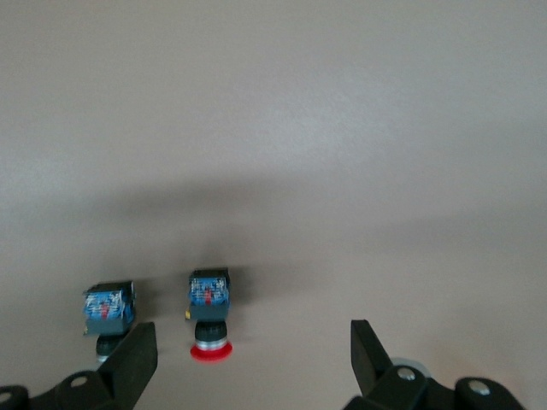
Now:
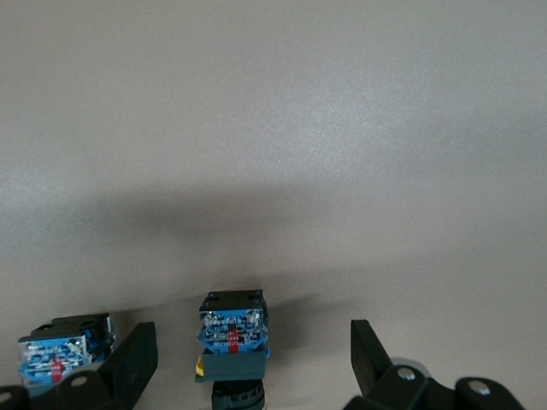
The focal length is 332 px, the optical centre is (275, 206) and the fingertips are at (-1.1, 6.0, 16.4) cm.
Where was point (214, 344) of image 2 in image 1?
[196, 299]
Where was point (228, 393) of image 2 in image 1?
[204, 327]
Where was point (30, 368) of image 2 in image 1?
[88, 310]
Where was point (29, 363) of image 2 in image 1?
[88, 307]
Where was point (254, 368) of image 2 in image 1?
[220, 315]
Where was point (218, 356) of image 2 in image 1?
[199, 307]
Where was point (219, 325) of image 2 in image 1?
[199, 287]
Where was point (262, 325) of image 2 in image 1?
[225, 288]
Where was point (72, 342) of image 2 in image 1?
[113, 294]
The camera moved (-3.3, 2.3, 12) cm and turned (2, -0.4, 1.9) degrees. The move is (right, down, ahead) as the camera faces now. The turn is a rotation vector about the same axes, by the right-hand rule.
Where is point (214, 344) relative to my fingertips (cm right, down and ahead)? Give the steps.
Match in image 1: (196, 299)
Lens distortion: small
Without the rotation = (196, 299) rotated by (-2, 0.4, -1.9) degrees = (201, 314)
Shift in y = 314 − 344 = -30 px
Pixels from centre = 314 − 206 = 108 px
Depth = (focal length × move down − pixels from centre × move ahead) ÷ shift = (332 × 2.3 − 108 × 12) ÷ (-30) = (763.6 − 1296) ÷ (-30) = -532.4 ÷ (-30) = 17.7 cm
Right of the camera = (x − centre x) × depth ÷ focal length = (214 − 275) × 17.7 ÷ 332 = -3.3 cm
Down from the camera = (y − centre y) × depth ÷ focal length = (344 − 206) × 17.7 ÷ 332 = 7.4 cm
From the fingertips = (right, down, depth) − fingertips = (-3.3, 7.4, 17.7) − (-1.1, 6.0, 16.4) = (-2.2, 1.4, 1.3) cm
Between the fingers? maybe
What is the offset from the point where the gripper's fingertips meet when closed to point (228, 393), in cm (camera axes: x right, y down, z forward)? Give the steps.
Match in image 1: (204, 327)
Lens distortion: small
Without the rotation = (204, 327) rotated by (-2, 0.4, -1.9) degrees = (210, 342)
Shift in y = 342 − 393 = -51 px
Pixels from centre = 342 − 206 = 136 px
Depth = (focal length × move down − pixels from centre × move ahead) ÷ shift = (332 × 2.3 − 136 × 12) ÷ (-51) = (763.6 − 1632) ÷ (-51) = -868.4 ÷ (-51) = 17.0 cm
Right of the camera = (x − centre x) × depth ÷ focal length = (228 − 275) × 17.0 ÷ 332 = -2.4 cm
Down from the camera = (y − centre y) × depth ÷ focal length = (393 − 206) × 17.0 ÷ 332 = 9.6 cm
From the fingertips = (right, down, depth) − fingertips = (-2.4, 9.6, 17.0) − (-1.1, 6.0, 16.4) = (-1.3, 3.6, 0.6) cm
Between the fingers? no
